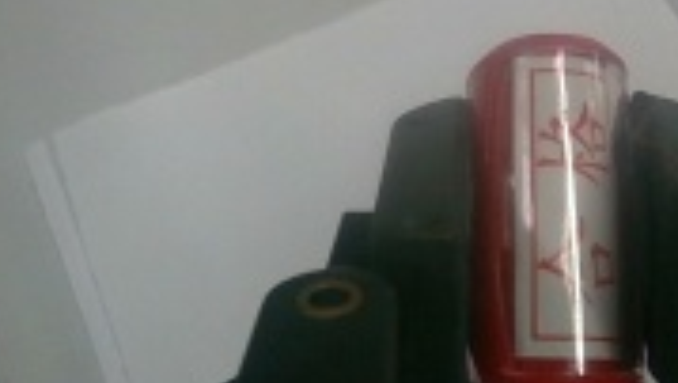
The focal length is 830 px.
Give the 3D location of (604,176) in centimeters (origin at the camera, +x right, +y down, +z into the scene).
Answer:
(2.9, -0.2, 8.8)

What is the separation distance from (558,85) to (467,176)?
0.053ft

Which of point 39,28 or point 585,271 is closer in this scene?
point 585,271

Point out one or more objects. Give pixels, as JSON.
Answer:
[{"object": "clear window", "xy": [547, 218]}]

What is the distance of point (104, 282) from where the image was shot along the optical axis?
0.20m

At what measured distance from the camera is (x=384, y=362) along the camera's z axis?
0.210ft

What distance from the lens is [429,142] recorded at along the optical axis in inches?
3.71

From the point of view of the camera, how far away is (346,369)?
6.3 cm

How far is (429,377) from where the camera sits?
7.8 centimetres

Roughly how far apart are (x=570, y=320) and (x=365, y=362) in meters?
0.03

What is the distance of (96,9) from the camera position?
0.749 feet

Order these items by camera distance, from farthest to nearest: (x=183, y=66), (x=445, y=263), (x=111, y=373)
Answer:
(x=183, y=66)
(x=111, y=373)
(x=445, y=263)

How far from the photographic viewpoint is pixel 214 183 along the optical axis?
201 millimetres

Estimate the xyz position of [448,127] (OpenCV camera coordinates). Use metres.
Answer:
(0.013, -0.008, 0.097)

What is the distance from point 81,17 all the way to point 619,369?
185 millimetres

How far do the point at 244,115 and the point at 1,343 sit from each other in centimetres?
7.2

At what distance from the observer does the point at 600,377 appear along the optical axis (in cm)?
8.3

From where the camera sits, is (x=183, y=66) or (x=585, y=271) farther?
(x=183, y=66)
